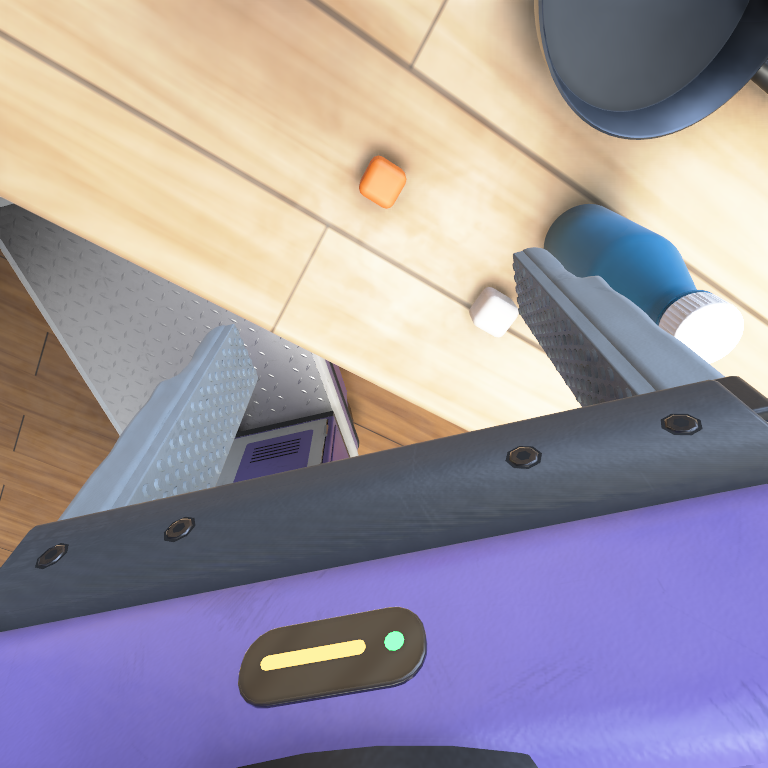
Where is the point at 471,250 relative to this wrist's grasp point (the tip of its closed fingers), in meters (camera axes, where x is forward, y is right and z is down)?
(0.222, 0.073, -0.084)

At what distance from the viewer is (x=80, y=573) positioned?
0.071m

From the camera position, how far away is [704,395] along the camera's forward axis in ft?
0.229

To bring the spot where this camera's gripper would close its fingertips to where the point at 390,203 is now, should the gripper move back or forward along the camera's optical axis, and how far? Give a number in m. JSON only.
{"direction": "forward", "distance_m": 0.176}

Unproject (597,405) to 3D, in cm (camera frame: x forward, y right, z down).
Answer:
(7.4, 3.1, 0.3)

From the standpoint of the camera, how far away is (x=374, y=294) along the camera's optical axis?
42.3 centimetres

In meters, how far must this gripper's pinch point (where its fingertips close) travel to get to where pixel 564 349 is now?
0.073

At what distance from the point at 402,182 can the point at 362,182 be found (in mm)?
28

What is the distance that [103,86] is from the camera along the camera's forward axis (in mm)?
345

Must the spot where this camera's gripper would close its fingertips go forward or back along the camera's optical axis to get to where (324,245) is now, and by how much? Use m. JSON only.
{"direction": "forward", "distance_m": 0.217}

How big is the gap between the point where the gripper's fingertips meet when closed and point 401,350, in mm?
266

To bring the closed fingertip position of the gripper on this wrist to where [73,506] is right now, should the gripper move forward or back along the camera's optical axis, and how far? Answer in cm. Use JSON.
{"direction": "back", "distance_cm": 7.9}

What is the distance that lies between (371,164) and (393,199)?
28 mm

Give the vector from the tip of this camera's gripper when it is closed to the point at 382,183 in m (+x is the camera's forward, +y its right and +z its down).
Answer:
(0.169, 0.001, -0.117)

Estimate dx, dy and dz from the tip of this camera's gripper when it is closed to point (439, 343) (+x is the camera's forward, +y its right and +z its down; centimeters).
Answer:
(26.3, 5.1, -1.2)

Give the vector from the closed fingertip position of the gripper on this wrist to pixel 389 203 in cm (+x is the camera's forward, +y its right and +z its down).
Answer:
(17.6, 0.6, -10.5)

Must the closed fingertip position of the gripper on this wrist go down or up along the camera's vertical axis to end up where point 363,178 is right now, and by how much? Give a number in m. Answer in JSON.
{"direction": "up", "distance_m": 0.121}

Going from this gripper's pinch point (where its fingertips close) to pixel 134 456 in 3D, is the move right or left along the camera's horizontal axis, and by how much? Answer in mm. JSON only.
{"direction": "left", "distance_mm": 55}

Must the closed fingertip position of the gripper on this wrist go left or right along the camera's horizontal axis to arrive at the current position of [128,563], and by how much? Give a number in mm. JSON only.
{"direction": "left", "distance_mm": 33}

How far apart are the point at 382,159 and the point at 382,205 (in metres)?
0.030
